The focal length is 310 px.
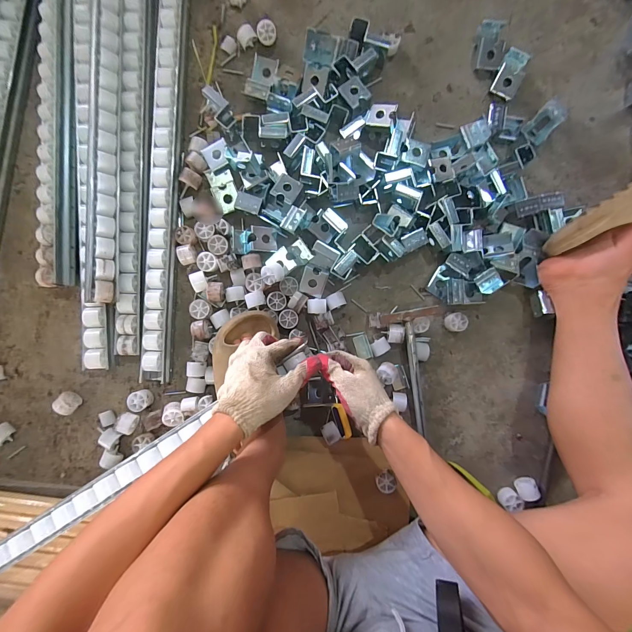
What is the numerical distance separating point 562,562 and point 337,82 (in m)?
0.82

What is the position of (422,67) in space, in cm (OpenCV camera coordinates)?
(21.1, -49.3, 62.5)

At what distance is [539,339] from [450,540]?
0.41m

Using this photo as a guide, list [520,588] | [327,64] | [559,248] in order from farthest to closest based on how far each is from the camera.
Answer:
[327,64] > [559,248] > [520,588]

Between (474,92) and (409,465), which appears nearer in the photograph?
(409,465)

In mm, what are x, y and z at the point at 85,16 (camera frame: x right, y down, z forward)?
(-412, -535, 561)

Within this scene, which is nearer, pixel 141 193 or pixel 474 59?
pixel 141 193

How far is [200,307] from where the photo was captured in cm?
56.1

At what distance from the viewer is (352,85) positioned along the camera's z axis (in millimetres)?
572

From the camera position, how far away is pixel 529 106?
0.62 m

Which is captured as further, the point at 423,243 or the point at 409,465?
the point at 423,243

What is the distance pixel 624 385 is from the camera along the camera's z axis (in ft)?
1.56

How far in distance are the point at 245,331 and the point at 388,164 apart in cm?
40.6

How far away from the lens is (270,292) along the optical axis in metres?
0.58

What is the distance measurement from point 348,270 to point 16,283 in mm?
609

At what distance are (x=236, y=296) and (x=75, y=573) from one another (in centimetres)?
39.9

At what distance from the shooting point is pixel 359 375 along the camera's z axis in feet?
1.41

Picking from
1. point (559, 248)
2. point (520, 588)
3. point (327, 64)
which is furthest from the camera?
point (327, 64)

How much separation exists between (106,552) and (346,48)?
2.610ft

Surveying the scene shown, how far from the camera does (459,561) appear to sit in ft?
1.14

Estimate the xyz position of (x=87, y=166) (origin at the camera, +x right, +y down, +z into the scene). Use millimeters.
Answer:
(-390, -256, 538)

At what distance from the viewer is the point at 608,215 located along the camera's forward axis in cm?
48.4

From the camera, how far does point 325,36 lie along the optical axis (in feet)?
1.85
